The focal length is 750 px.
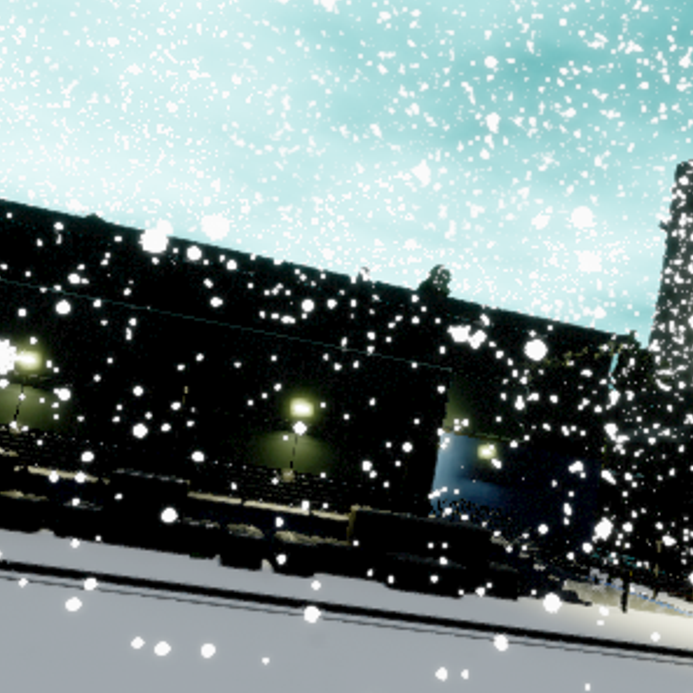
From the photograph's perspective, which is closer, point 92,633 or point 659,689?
point 92,633

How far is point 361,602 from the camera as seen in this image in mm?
17012

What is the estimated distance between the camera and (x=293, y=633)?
14337mm

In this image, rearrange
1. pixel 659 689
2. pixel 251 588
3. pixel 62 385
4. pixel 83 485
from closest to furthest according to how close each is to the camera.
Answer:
pixel 659 689 < pixel 251 588 < pixel 83 485 < pixel 62 385

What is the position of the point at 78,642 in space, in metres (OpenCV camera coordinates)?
(-3.98, 4.45, 11.62)

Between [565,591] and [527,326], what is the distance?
43.8 feet

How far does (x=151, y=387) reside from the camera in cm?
2266

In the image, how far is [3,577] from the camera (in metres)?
15.0

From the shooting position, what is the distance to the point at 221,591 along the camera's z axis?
1607 centimetres

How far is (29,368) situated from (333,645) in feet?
42.8

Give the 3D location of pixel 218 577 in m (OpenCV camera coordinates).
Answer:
(-2.85, 5.26, 17.38)

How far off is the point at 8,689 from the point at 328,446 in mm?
14645

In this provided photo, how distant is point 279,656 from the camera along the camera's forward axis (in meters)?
12.6

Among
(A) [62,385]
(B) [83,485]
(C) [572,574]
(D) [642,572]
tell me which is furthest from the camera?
(D) [642,572]

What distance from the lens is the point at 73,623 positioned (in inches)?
497

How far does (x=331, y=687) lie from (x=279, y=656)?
1.49 meters

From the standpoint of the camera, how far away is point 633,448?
1997 inches

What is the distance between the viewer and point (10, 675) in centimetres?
980

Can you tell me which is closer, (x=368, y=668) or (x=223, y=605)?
(x=368, y=668)

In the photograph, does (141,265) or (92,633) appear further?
(141,265)

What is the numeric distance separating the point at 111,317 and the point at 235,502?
6651 millimetres

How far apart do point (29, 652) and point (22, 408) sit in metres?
12.5

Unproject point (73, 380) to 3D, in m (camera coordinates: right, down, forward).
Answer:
(-7.87, 1.00, 22.32)
